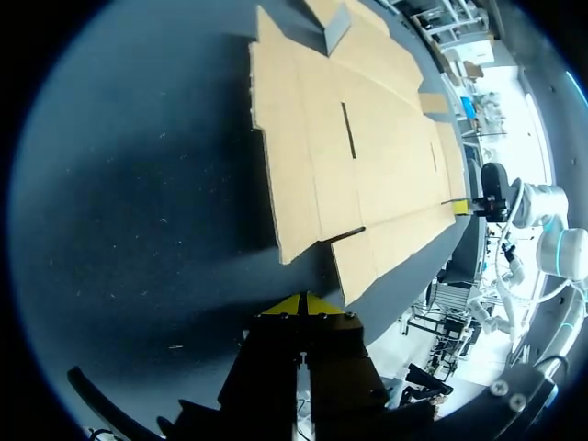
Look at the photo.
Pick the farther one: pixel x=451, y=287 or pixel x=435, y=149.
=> Pixel x=451, y=287
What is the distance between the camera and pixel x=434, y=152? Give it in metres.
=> 0.224 metres
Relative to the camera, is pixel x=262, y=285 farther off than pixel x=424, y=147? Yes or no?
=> No
